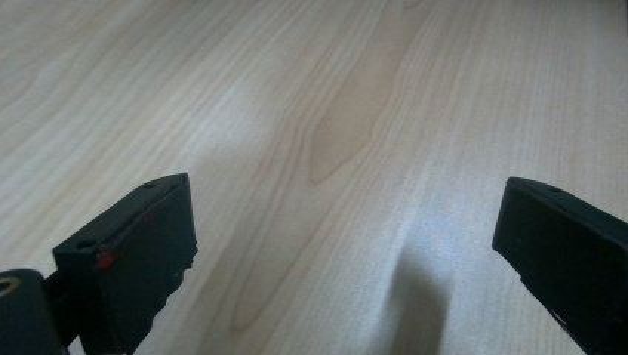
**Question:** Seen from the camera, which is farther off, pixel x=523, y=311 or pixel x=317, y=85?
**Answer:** pixel x=317, y=85

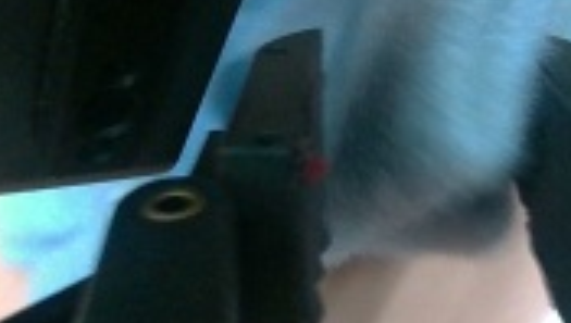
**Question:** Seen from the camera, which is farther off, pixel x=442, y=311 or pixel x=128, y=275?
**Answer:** pixel x=442, y=311

